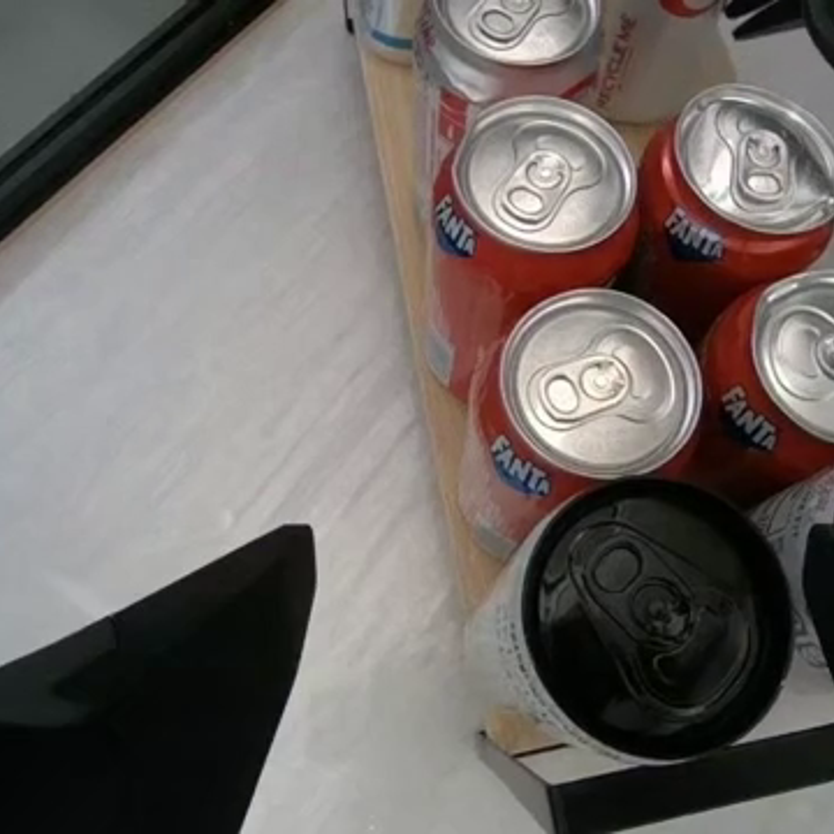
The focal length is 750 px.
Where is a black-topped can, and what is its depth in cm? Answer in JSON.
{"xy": [647, 615], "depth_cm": 14.7}
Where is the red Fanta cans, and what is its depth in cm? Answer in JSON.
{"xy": [598, 406], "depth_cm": 19.5}
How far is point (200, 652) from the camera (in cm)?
7.3
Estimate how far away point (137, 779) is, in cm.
6.4
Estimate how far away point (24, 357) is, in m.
0.35
